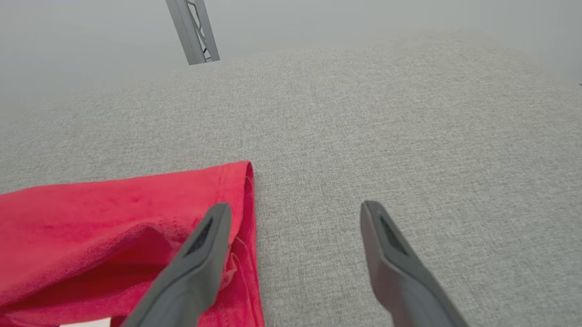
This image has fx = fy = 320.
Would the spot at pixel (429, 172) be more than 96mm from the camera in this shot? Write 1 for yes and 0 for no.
1
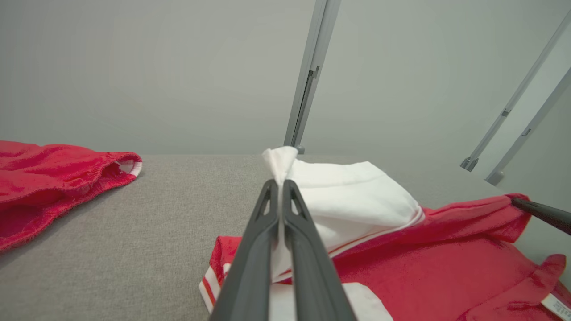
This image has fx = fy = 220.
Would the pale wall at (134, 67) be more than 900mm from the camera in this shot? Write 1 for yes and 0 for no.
0
